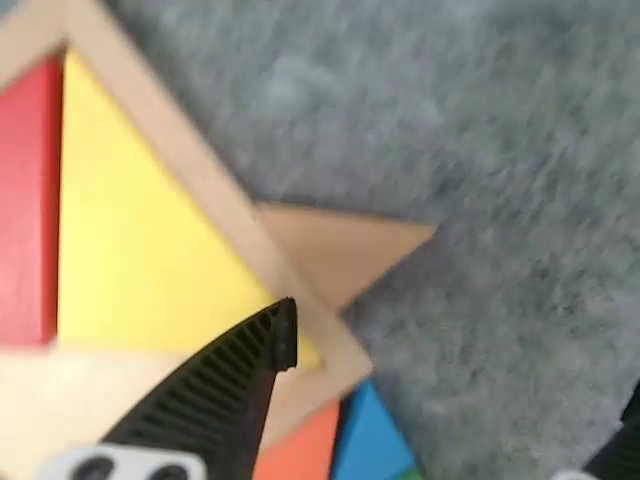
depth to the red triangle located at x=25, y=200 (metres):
0.106
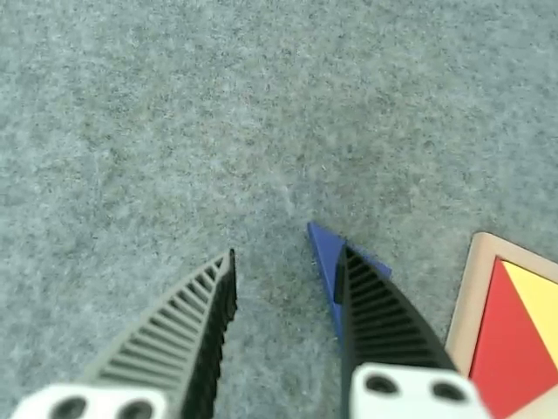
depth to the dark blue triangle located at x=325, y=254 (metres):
0.193
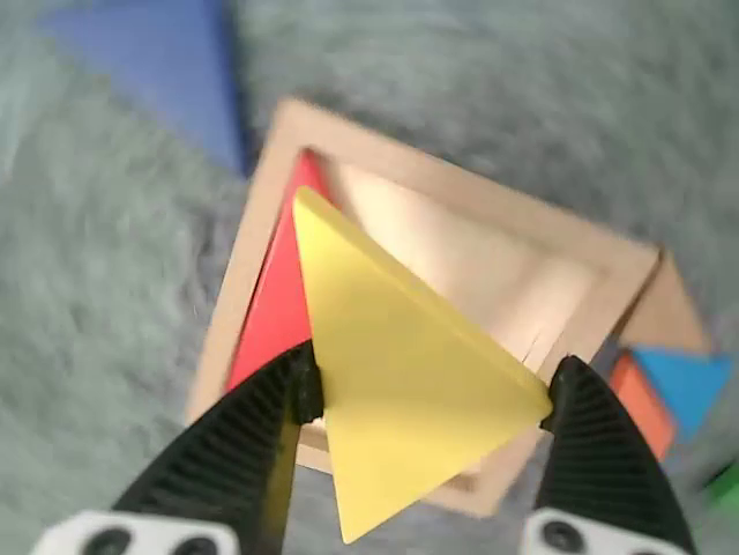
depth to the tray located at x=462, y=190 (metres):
0.157
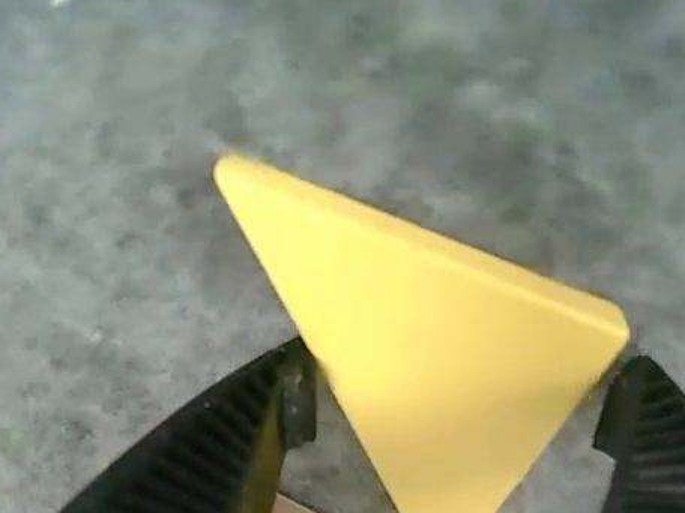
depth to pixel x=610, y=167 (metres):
0.102
